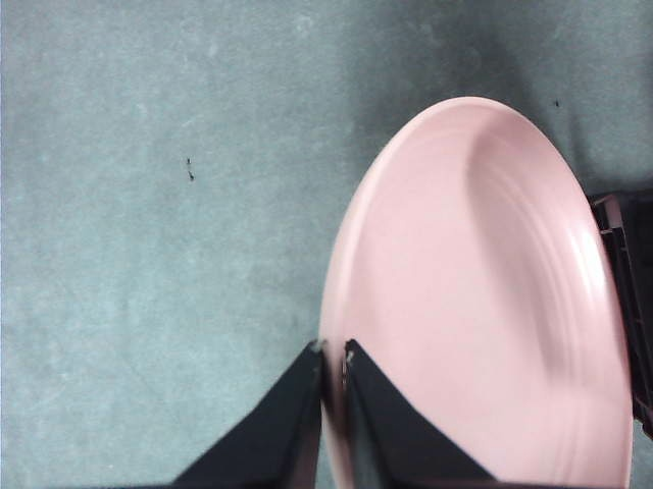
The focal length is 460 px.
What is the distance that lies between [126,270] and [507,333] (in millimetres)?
255

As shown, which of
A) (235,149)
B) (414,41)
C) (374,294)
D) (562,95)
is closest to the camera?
(374,294)

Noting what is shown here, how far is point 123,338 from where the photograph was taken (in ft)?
1.070

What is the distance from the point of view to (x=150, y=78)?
330 millimetres

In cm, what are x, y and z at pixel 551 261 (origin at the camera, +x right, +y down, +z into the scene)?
(10.6, 0.8, 22.7)

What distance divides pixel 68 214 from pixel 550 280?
32.2cm

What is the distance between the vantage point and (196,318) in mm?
315

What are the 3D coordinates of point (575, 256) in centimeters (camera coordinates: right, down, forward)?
(11.9, 0.6, 23.0)

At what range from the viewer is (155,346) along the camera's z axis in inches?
12.62

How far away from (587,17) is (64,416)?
42.9cm

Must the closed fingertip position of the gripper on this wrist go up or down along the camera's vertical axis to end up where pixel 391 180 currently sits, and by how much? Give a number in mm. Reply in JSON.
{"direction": "up", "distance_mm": 51}

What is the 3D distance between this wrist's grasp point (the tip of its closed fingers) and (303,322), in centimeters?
17.8

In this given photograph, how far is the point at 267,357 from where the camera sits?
11.92 inches

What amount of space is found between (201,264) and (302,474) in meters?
0.243

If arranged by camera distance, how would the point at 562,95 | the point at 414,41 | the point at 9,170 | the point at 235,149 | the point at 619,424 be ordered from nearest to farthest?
the point at 619,424, the point at 562,95, the point at 414,41, the point at 235,149, the point at 9,170

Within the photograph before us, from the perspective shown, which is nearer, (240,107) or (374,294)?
(374,294)

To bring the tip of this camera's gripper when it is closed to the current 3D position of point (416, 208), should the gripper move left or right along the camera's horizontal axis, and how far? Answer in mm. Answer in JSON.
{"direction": "right", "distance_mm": 29}

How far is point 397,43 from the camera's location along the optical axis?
0.292 meters

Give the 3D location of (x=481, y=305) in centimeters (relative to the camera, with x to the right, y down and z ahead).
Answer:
(6.2, 2.5, 19.5)

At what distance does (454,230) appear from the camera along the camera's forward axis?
18.5 centimetres

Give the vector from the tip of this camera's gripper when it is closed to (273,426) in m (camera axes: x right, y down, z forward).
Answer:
(-0.012, 0.003, -0.040)

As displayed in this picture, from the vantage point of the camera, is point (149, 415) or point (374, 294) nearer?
point (374, 294)

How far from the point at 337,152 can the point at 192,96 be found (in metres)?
0.112

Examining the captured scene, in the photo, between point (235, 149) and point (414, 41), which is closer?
point (414, 41)

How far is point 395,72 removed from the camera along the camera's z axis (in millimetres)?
292

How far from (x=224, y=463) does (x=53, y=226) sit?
332mm

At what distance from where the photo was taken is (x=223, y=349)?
310mm
